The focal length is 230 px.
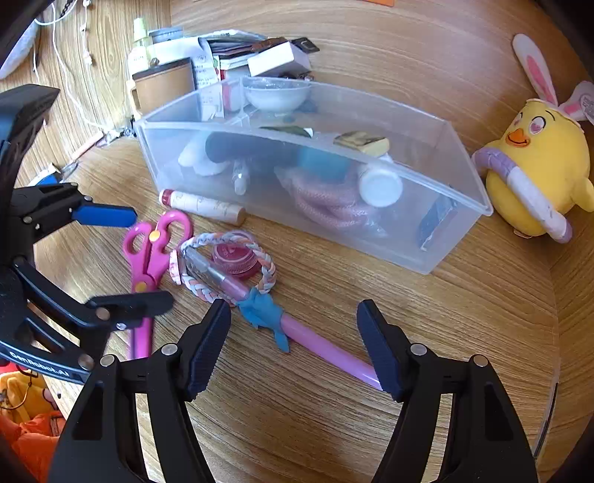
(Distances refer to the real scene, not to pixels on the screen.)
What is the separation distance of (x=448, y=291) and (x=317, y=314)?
102 millimetres

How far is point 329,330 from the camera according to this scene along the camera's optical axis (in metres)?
0.12

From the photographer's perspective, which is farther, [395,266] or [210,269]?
[395,266]

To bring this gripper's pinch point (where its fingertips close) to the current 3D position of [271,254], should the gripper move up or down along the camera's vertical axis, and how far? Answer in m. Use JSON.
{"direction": "up", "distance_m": 0.031}

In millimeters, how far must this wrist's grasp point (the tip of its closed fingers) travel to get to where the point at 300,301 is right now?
9

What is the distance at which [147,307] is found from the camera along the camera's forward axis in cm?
10.6

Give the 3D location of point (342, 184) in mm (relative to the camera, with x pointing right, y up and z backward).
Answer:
(27, 34, -121)

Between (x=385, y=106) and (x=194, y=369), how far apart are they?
0.868ft

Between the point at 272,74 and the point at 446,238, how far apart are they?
31.7cm

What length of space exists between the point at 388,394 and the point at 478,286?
12.0 cm

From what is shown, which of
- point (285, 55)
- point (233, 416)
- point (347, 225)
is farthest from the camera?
point (285, 55)

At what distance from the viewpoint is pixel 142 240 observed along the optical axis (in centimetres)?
16.0

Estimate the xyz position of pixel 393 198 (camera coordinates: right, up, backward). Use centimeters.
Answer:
(5.4, 2.6, -11.3)

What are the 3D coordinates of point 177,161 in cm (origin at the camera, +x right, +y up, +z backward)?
(-9.2, 6.8, -15.8)

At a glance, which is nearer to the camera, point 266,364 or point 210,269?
point 266,364

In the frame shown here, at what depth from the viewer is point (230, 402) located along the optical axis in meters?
0.10

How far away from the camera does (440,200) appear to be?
3.92 inches

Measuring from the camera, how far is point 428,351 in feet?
0.23

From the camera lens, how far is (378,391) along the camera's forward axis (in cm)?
10.1

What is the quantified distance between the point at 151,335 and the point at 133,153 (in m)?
0.28

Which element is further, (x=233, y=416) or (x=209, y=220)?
(x=209, y=220)

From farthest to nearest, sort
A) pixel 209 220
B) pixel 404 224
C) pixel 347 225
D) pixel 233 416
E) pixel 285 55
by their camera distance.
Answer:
pixel 285 55
pixel 209 220
pixel 347 225
pixel 404 224
pixel 233 416

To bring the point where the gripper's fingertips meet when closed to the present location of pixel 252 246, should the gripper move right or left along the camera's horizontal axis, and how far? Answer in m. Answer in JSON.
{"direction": "left", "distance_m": 0.024}

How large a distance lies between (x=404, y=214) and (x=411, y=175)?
0.089 ft

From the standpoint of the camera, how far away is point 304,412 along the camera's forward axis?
0.10 metres

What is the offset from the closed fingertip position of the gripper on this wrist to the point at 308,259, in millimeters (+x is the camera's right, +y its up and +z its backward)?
(10, 28, -27)

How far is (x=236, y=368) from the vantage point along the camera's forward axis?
109mm
